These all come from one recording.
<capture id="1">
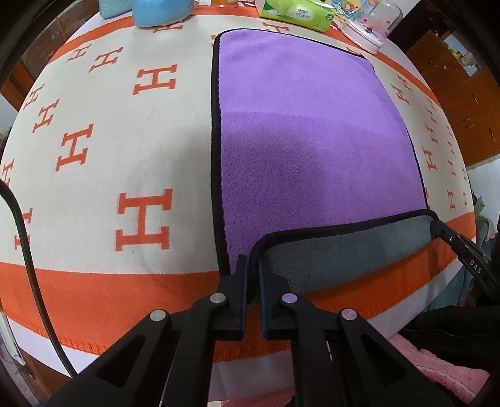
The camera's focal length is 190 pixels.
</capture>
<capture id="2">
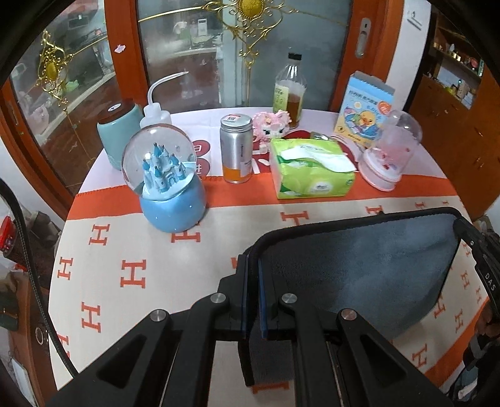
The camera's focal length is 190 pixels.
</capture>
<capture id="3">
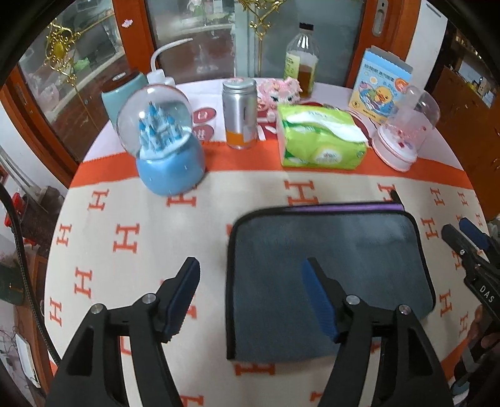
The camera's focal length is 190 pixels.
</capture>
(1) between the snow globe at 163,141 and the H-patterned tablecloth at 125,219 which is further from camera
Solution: H-patterned tablecloth
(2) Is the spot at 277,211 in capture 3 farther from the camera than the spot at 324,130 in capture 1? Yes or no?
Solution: yes
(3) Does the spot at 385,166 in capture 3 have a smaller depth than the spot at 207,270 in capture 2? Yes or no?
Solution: no
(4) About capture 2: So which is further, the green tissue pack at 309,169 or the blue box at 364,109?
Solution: blue box
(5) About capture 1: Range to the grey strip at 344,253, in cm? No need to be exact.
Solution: 14
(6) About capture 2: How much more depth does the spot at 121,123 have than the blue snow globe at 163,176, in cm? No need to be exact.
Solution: 5
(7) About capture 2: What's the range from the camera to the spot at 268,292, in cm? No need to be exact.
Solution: 8
